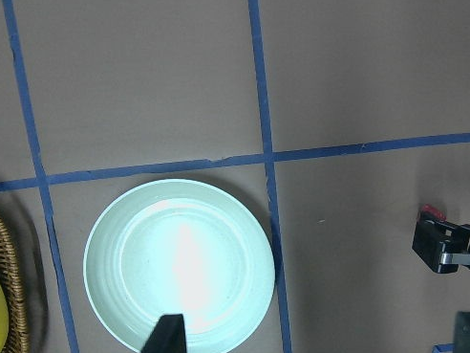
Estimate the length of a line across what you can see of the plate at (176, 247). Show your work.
Actual span ≈ 19.6 cm
Opposite edges: (85, 250), (272, 287)
Span in pixels = √((272 − 85)² + (287 − 250)²) = 191 px
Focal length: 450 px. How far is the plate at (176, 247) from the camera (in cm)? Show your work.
Depth = focal length × actual span ÷ span in pixels = 450 × 19.6 ÷ 191 = 46.2 cm
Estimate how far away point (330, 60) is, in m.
0.449
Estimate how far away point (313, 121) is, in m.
0.460
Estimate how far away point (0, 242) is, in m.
0.457
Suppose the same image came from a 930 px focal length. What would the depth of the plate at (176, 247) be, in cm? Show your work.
Depth = focal length × actual span ÷ span in pixels = 930 × 19.6 ÷ 191 = 95.4 cm
